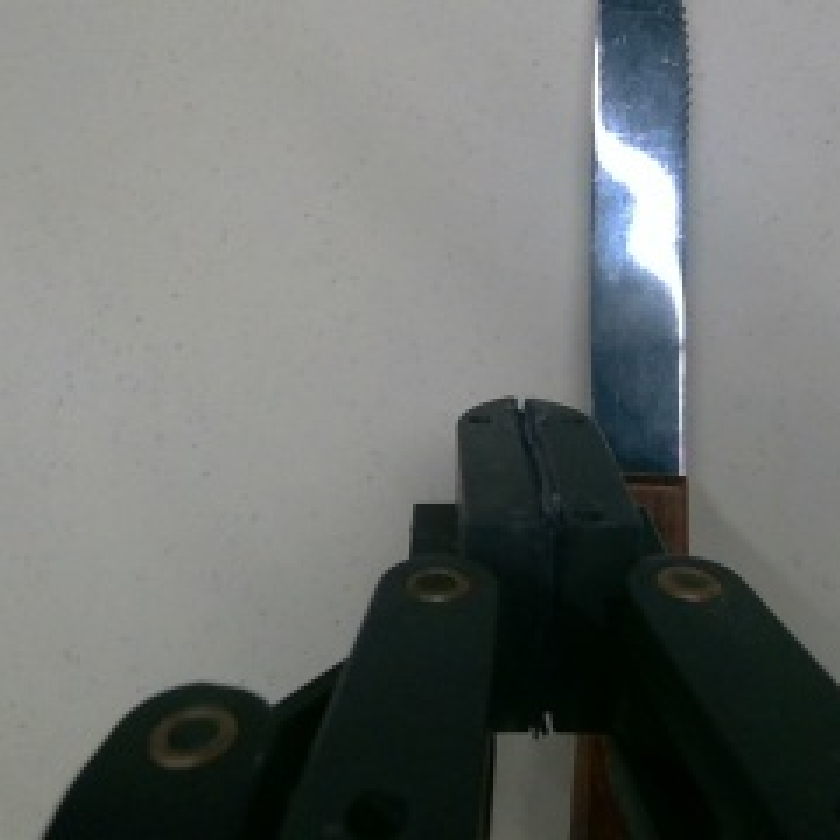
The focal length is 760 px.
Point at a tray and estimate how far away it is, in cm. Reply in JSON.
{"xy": [155, 264], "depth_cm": 12.9}
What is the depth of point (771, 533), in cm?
10.8
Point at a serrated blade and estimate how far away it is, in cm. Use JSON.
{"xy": [638, 225], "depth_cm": 11.9}
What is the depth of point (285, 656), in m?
0.114
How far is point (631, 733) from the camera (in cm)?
7.1
